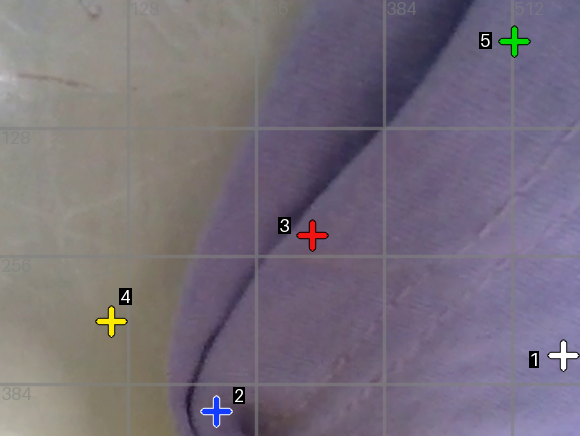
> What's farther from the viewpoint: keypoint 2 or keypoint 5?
Keypoint 2
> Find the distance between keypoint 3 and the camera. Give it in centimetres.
About 6.9 centimeters
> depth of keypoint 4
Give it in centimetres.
About 7.6 centimeters
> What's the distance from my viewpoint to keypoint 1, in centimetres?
About 8.1 centimeters
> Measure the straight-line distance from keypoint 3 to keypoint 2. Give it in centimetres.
About 2.7 centimeters
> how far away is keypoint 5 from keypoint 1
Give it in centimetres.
About 4.1 centimeters
